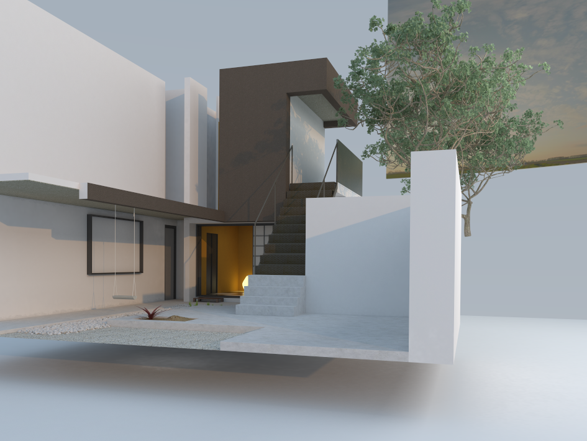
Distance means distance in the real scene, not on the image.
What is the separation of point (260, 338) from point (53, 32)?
776 centimetres

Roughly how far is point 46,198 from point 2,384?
149 inches

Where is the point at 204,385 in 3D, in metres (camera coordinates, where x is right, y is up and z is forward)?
(-1.26, -2.32, 7.56)

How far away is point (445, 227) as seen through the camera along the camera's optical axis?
19.8 ft

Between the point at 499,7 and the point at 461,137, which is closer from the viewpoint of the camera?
the point at 461,137

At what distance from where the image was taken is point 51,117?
10865mm

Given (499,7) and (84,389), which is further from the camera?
(499,7)

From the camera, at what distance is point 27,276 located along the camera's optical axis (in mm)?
10055

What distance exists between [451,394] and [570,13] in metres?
19.3

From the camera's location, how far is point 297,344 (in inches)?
259

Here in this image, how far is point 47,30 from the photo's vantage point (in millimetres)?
10892

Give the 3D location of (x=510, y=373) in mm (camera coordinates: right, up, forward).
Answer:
(3464, -2435, 8566)

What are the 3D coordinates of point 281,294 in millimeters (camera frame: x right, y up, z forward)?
(-237, -1415, 10425)

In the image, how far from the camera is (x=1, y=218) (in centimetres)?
959

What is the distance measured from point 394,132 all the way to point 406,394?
12339 mm

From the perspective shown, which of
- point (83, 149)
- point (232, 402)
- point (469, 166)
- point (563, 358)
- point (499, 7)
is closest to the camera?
point (232, 402)

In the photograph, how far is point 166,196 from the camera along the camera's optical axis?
50.8 feet

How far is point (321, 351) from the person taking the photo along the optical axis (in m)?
6.37

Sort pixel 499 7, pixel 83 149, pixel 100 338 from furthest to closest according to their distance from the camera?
pixel 499 7 > pixel 83 149 > pixel 100 338

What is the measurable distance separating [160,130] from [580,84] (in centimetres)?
1574

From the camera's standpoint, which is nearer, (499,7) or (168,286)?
(168,286)

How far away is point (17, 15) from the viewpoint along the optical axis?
10.2m

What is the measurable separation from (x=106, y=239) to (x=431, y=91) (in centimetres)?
754
